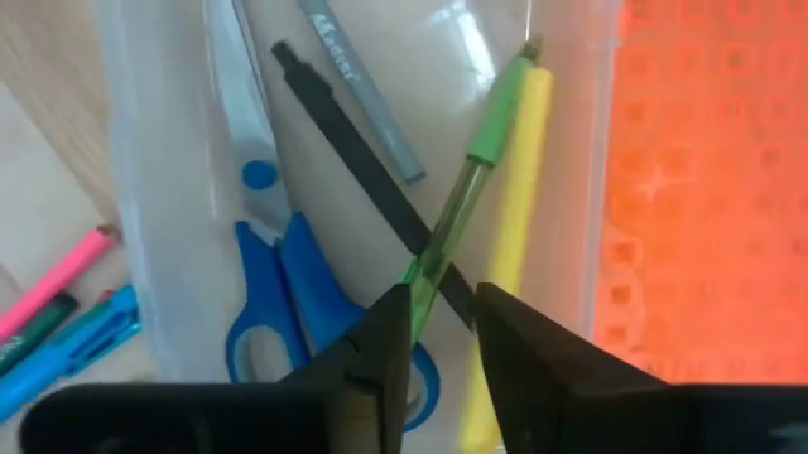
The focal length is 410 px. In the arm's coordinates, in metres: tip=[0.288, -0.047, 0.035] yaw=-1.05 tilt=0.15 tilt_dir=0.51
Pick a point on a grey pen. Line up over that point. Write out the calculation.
Grey pen: pixel (368, 101)
Spot straight below the gripper: (437, 269)
Offset right in the picture ≈ -0.023 m
Offset up in the picture ≈ 0.054 m
Picture right, in the arm's axes = (cos(yaw), sin(yaw)) = (cos(-1.05), sin(-1.05)) = (0.498, -0.867)
Picture up, in the arm's axes = (-sin(yaw), cos(yaw)) = (0.867, 0.498)
Move = offset right × picture right + offset up × picture up = -0.023 × (0.498, -0.867) + 0.054 × (0.867, 0.498) = (0.035, 0.047) m
Goal = tip + move = (0.288, -0.047) + (0.035, 0.047) = (0.323, 0.000) m
Distance to move = √(0.035² + 0.047²) = 0.059 m
Lined up before the move (within 0.02 m)? 0.059 ≥ 0.02, so no
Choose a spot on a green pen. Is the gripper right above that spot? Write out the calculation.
Green pen: pixel (474, 189)
Spot straight below the gripper: (437, 269)
Offset right in the picture ≈ 0.011 m
Offset up in the picture ≈ 0.026 m
Picture right, in the arm's axes = (cos(yaw), sin(yaw)) = (cos(-1.05), sin(-1.05)) = (0.498, -0.867)
Picture up, in the arm's axes = (-sin(yaw), cos(yaw)) = (0.867, 0.498)
Move = offset right × picture right + offset up × picture up = 0.011 × (0.498, -0.867) + 0.026 × (0.867, 0.498) = (0.028, 0.003) m
Goal = tip + move = (0.288, -0.047) + (0.028, 0.003) = (0.316, -0.044) m
Distance to move = √(0.028² + 0.003²) = 0.028 m
Lined up (within 0.02 m)? 0.028 ≥ 0.02, so no
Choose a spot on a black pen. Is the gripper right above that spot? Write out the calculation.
Black pen: pixel (360, 170)
Spot straight below the gripper: (437, 269)
Offset right in the picture ≈ -0.026 m
Offset up in the picture ≈ 0.031 m
Picture right, in the arm's axes = (cos(yaw), sin(yaw)) = (cos(-1.05), sin(-1.05)) = (0.498, -0.867)
Picture up, in the arm's axes = (-sin(yaw), cos(yaw)) = (0.867, 0.498)
Move = offset right × picture right + offset up × picture up = -0.026 × (0.498, -0.867) + 0.031 × (0.867, 0.498) = (0.014, 0.038) m
Goal = tip + move = (0.288, -0.047) + (0.014, 0.038) = (0.302, -0.009) m
Distance to move = √(0.014² + 0.038²) = 0.040 m
Lined up (within 0.02 m)? 0.040 ≥ 0.02, so no
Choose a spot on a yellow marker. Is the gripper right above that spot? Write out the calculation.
Yellow marker: pixel (511, 227)
Spot straight below the gripper: (437, 269)
Offset right in the picture ≈ 0.022 m
Offset up in the picture ≈ 0.015 m
Picture right, in the arm's axes = (cos(yaw), sin(yaw)) = (cos(-1.05), sin(-1.05)) = (0.498, -0.867)
Picture up, in the arm's axes = (-sin(yaw), cos(yaw)) = (0.867, 0.498)
Move = offset right × picture right + offset up × picture up = 0.022 × (0.498, -0.867) + 0.015 × (0.867, 0.498) = (0.024, -0.012) m
Goal = tip + move = (0.288, -0.047) + (0.024, -0.012) = (0.312, -0.059) m
Distance to move = √(0.024² + (-0.012)²) = 0.027 m
Lined up (within 0.02 m)? 0.027 ≥ 0.02, so no
